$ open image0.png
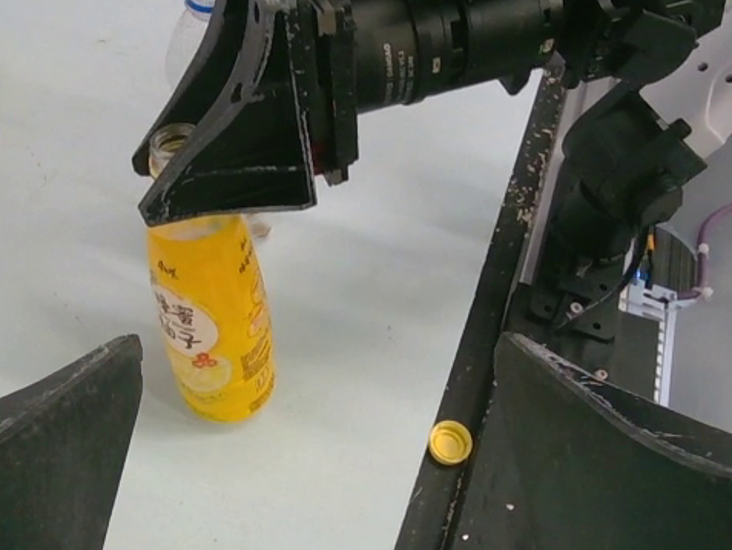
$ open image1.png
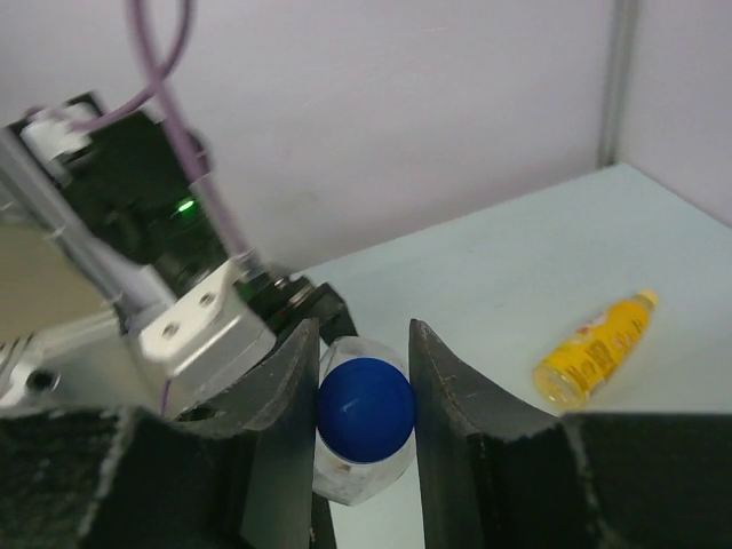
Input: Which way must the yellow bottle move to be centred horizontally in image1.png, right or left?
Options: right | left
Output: left
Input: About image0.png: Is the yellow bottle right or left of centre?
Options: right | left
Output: left
